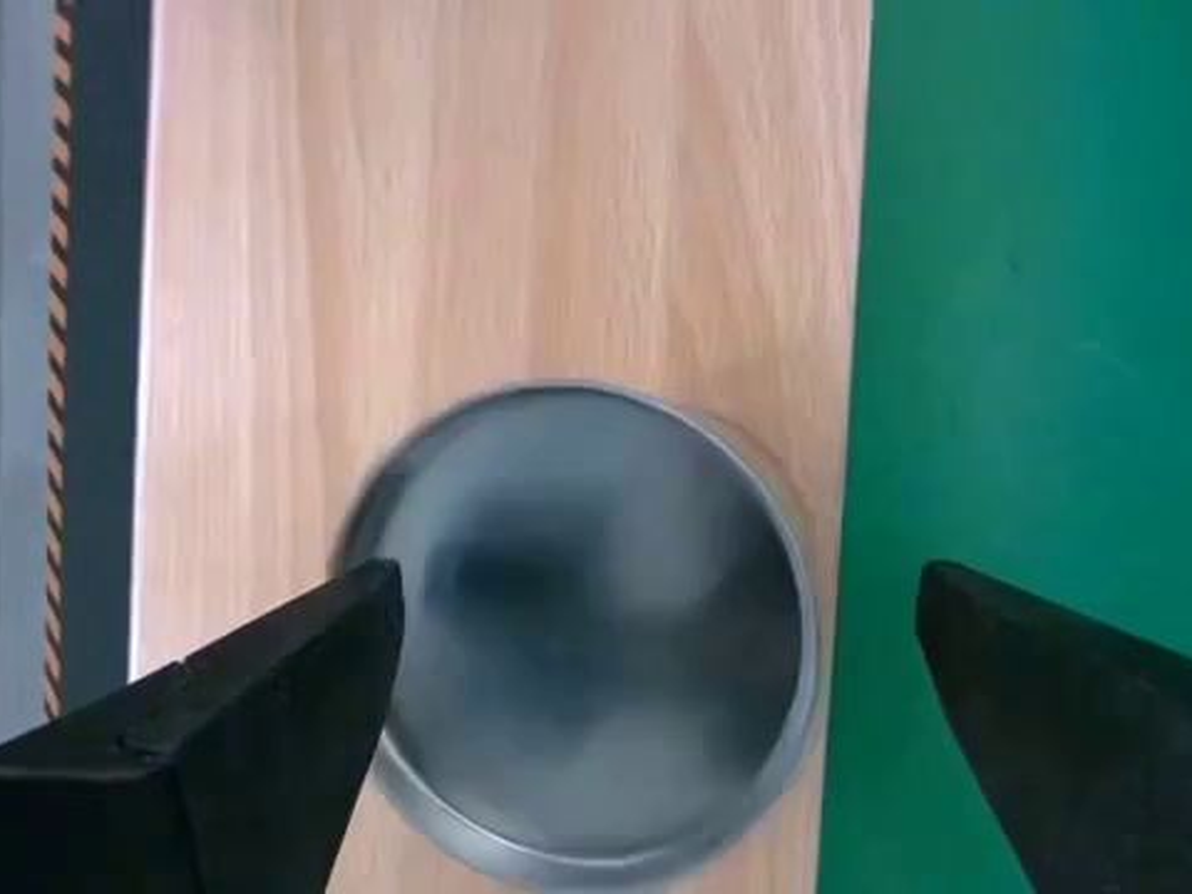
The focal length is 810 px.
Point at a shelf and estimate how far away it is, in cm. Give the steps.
Position in the image: (510, 202)
Edge pixels: (145, 335), (848, 335)
Size in pixels = 848 - 145 = 703 px
Actual size ~ 18.9 cm
Depth = focal length * actual size / size in pixels = 810 * 18.9 / 703 = 21.8 cm
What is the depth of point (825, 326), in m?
0.188
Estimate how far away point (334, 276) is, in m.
0.215
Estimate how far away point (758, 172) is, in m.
0.191
